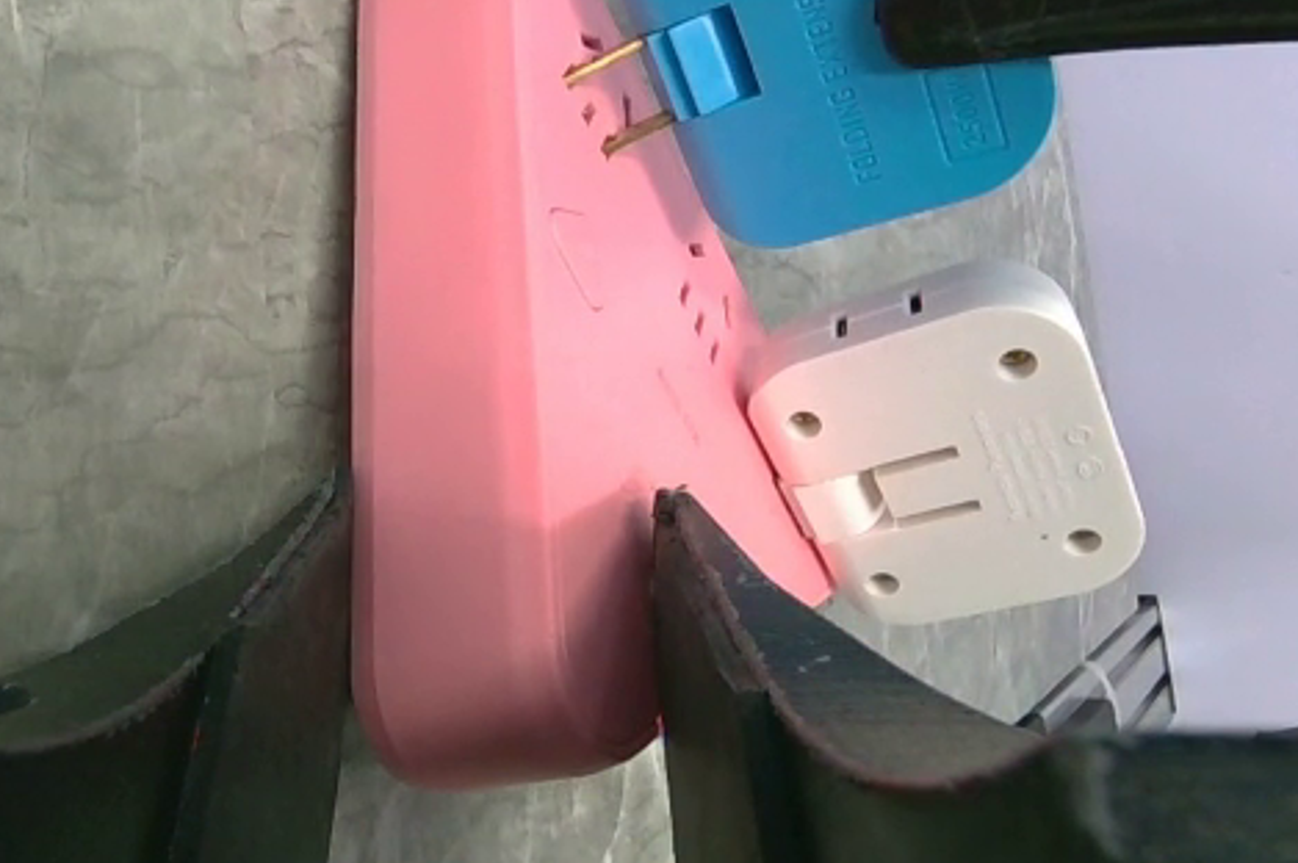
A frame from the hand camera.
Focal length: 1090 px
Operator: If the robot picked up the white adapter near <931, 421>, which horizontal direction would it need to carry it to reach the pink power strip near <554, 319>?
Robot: left
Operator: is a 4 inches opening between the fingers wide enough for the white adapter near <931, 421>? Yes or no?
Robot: yes
